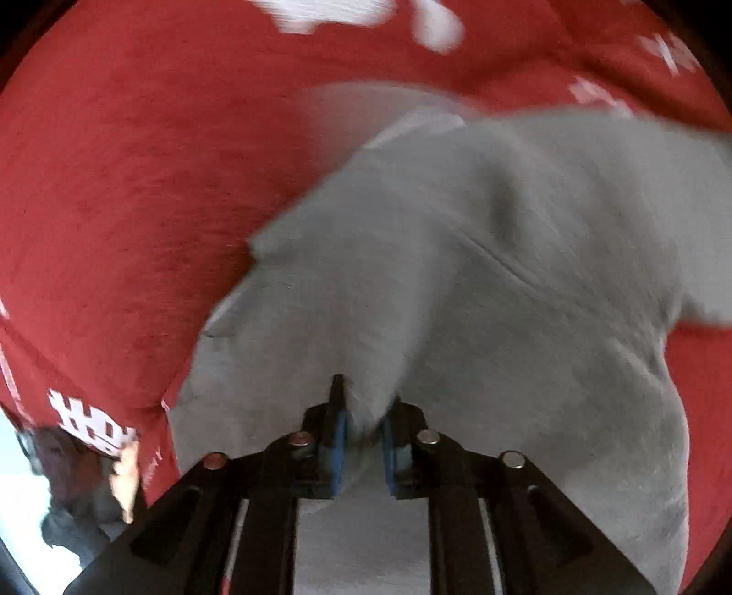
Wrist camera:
From the viewpoint of this photo, the point at [203, 299] is 0.23 metres away.
Looking through the camera, the point at [589, 256] is about 0.10 metres away.
From where the picture was taken, the point at [164, 135] is about 0.11 metres away.
The photo places the point at [224, 253] at a depth of 0.20 metres.
Seen from the camera, of the point at [497, 308] and the point at [268, 150] the further one is the point at [268, 150].
